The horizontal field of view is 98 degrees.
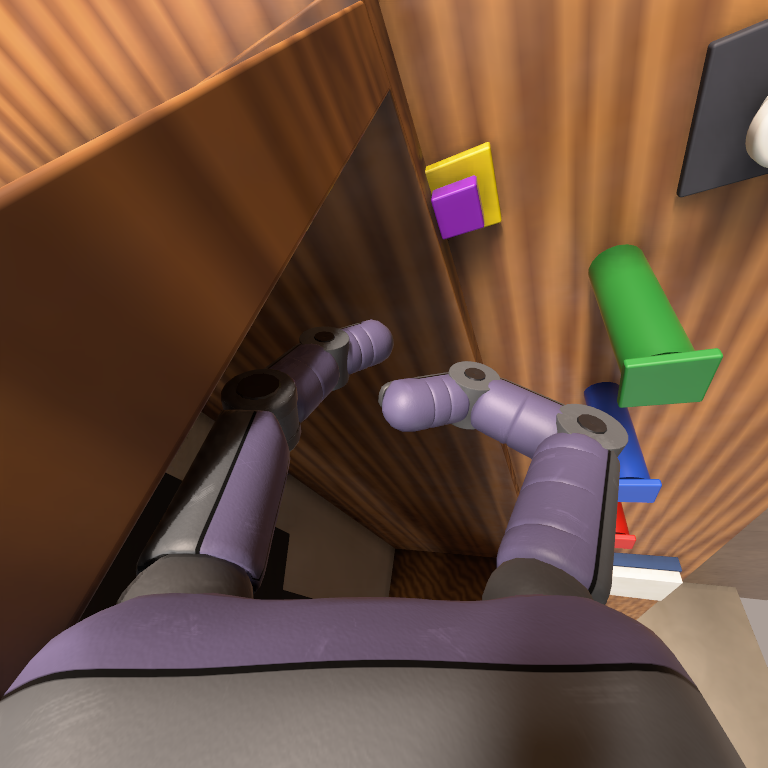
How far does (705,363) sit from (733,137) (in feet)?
0.510

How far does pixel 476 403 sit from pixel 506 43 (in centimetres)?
25.2

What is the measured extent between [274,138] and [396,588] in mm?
1359

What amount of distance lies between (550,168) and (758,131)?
0.112 meters

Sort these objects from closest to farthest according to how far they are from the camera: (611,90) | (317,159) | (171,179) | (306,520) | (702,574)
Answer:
(171,179) < (317,159) < (611,90) < (306,520) < (702,574)

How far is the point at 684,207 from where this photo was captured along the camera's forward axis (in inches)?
10.44

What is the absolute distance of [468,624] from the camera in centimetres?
4.1

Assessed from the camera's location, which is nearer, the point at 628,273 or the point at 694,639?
the point at 628,273

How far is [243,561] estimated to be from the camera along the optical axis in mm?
57

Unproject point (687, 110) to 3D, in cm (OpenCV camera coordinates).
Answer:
(20.1, -18.1, 22.1)

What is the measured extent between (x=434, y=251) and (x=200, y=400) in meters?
0.264

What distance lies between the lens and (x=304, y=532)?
825 millimetres

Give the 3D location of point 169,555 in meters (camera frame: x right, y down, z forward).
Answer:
(-0.035, 0.028, 0.055)

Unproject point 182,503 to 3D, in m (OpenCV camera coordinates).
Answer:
(-0.037, 0.022, 0.061)

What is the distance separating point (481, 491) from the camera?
0.692 m

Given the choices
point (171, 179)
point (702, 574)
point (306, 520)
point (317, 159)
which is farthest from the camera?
point (702, 574)

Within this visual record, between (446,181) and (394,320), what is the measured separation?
0.136 meters

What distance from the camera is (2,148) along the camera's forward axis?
320 mm

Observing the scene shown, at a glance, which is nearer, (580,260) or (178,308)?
(178,308)

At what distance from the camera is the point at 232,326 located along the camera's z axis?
0.074 meters

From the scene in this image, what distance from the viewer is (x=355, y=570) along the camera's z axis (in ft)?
3.320

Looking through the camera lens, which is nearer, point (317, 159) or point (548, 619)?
point (548, 619)

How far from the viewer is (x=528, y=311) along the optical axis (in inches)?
14.49
